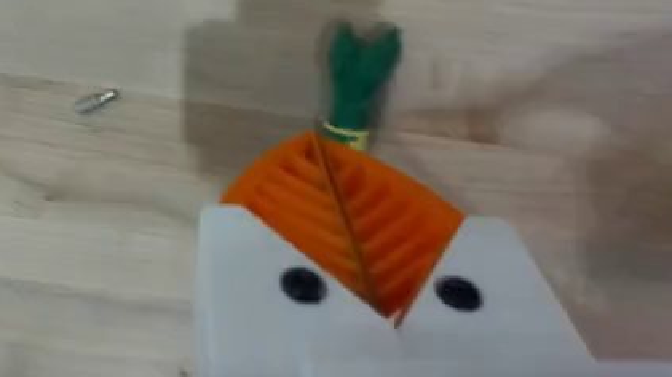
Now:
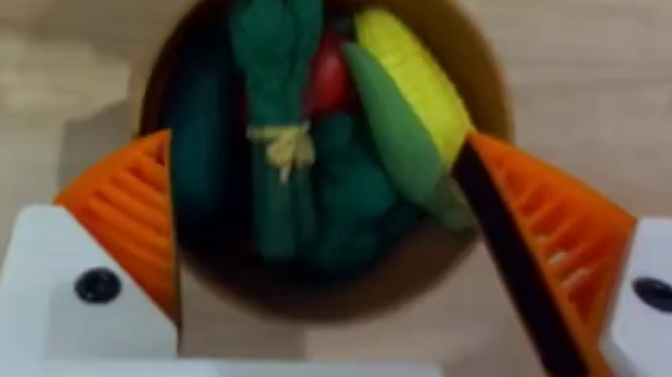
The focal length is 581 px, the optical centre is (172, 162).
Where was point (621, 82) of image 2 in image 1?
out of view
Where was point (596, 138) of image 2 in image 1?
out of view
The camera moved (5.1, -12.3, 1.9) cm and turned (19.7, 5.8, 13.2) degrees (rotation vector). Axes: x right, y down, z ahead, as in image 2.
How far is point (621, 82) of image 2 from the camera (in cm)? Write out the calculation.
Match in image 1: out of view, so can't triangulate
Estimated depth ≈ 31.3 cm
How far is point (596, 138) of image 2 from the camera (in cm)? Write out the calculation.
Match in image 1: out of view, so can't triangulate
Estimated depth ≈ 31.3 cm
